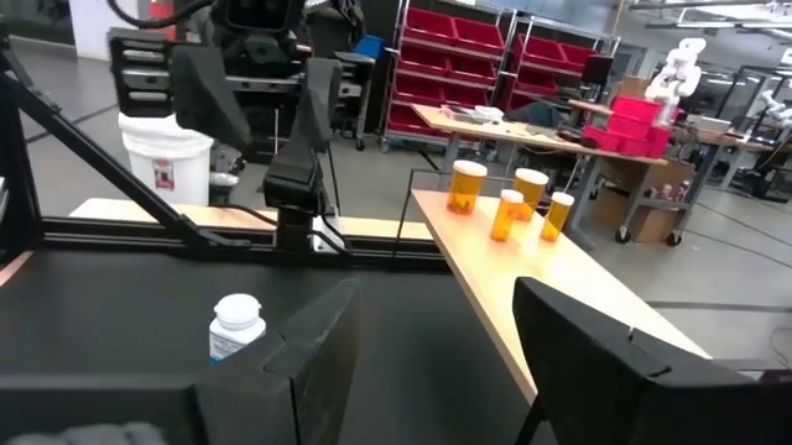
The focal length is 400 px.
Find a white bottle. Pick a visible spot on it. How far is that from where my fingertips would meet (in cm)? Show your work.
Where the fingertips would meet: pixel (436, 292), depth ≈ 10.9 cm
White bottle: pixel (238, 326), depth ≈ 39.0 cm
Ahead = object depth − fingertip depth = 39.0 − 10.9 = 28.1 cm
Right of the fingertips ≈ -16.7 cm
Down from the fingertips ≈ 8.2 cm
Straight-line distance = √(ahead² + right² + down²) = √(28.1² + (-16.7)² + 8.2²) = 33.7 cm
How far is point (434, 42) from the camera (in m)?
4.15
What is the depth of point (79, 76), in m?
4.45
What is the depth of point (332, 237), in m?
0.67
